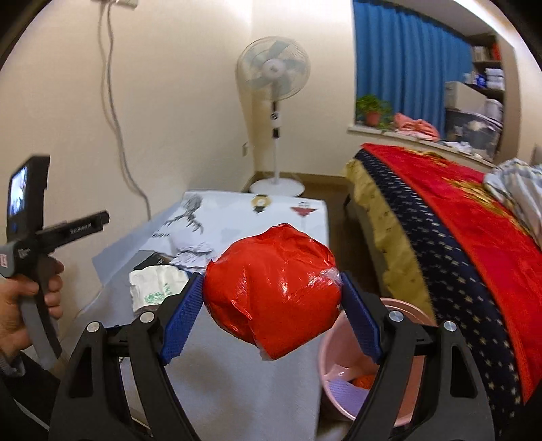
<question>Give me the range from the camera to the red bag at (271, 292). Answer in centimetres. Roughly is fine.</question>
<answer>10</answer>
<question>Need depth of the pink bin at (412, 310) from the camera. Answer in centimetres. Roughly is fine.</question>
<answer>31</answer>
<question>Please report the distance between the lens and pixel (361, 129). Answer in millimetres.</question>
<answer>1393</answer>
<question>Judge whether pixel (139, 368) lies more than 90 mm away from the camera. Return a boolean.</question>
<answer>False</answer>
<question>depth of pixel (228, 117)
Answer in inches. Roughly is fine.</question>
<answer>40</answer>
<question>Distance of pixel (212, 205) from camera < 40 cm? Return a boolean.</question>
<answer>False</answer>
